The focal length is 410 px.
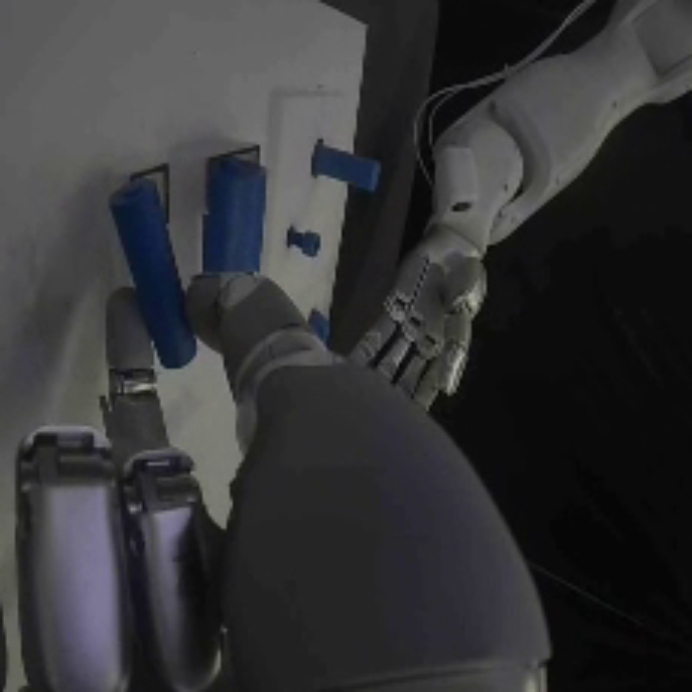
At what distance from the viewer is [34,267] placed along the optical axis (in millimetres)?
103

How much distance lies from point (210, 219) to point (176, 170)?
2.2 centimetres

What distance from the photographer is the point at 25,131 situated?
0.088m

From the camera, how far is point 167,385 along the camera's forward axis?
188 mm

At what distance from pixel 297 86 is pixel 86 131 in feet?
0.509

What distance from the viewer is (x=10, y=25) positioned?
0.074 metres

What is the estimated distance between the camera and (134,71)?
0.122 meters

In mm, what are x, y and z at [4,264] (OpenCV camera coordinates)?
(-100, -23, 92)

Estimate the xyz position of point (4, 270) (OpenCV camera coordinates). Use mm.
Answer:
(-100, -22, 92)

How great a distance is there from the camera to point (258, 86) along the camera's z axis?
0.198 meters

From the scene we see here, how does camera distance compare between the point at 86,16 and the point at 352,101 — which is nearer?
the point at 86,16

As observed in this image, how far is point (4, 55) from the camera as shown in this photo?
0.075m

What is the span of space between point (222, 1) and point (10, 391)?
0.159 m

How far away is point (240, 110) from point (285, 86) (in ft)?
0.157

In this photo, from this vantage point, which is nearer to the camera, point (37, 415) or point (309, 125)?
point (37, 415)

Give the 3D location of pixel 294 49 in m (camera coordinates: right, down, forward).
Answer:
(-0.023, -0.142, 0.222)

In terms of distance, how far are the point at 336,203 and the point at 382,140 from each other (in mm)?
152

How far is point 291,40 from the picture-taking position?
217 millimetres

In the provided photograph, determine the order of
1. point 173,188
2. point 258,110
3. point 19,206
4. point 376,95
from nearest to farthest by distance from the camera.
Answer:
1. point 19,206
2. point 173,188
3. point 258,110
4. point 376,95

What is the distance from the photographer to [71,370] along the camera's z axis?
0.128m

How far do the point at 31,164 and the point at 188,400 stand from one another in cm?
13.6

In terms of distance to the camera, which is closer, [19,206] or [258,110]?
[19,206]

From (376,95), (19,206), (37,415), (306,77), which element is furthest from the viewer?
(376,95)
